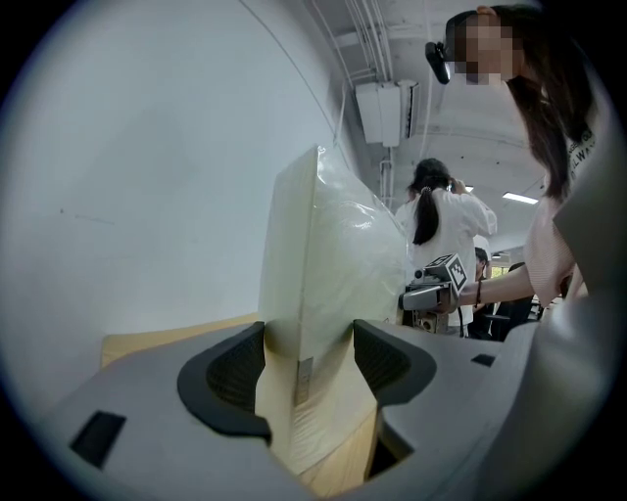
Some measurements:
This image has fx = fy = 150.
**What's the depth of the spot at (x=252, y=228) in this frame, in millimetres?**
511 millimetres.

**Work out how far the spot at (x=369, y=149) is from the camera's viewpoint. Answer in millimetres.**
2358 millimetres.

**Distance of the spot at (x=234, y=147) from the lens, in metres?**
0.388 metres.

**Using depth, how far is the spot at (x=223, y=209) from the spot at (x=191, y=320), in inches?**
13.4 inches.

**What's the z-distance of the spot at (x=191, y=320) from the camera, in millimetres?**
326 millimetres.

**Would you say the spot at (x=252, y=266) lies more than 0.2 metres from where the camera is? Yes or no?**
Yes.

